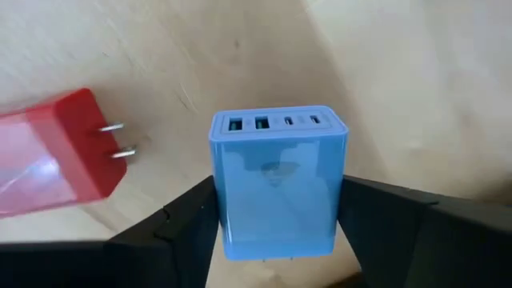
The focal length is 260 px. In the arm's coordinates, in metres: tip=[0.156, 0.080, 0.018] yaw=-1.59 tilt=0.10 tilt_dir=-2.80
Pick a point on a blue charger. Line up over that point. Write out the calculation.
Blue charger: at (277, 183)
Spot straight below the gripper: (280, 186)
Gap right in the picture ≈ -0.003 m
Gap up in the picture ≈ 0.013 m
Picture right, in the arm's axes = (cos(yaw), sin(yaw)) = (cos(-1.59), sin(-1.59)) = (-0.019, -1.000)
Picture up, in the arm's axes = (-sin(yaw), cos(yaw)) = (1.000, -0.019)
Move = gap right · picture right + gap up · picture up = -0.003 · (-0.019, -1.000) + 0.013 · (1.000, -0.019) = (0.013, 0.003) m
Target = tip + move = (0.156, 0.080) + (0.013, 0.003) = (0.169, 0.083) m
Length of the move = √(0.013² + 0.003²) = 0.013 m
Lined up before moving (within 0.02 m)? 0.013 < 0.02, so yes
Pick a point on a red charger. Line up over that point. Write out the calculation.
Red charger: at (52, 152)
Spot straight below the gripper: (280, 186)
Gap right in the picture ≈ -0.089 m
Gap up in the picture ≈ 0.017 m
Picture right, in the arm's axes = (cos(yaw), sin(yaw)) = (cos(-1.59), sin(-1.59)) = (-0.019, -1.000)
Picture up, in the arm's axes = (-sin(yaw), cos(yaw)) = (1.000, -0.019)
Move = gap right · picture right + gap up · picture up = -0.089 · (-0.019, -1.000) + 0.017 · (1.000, -0.019) = (0.019, 0.089) m
Target = tip + move = (0.156, 0.080) + (0.019, 0.089) = (0.175, 0.169) m
Length of the move = √(0.019² + 0.089²) = 0.091 m
Lined up before moving (within 0.02 m)? 0.091 ≥ 0.02, so no
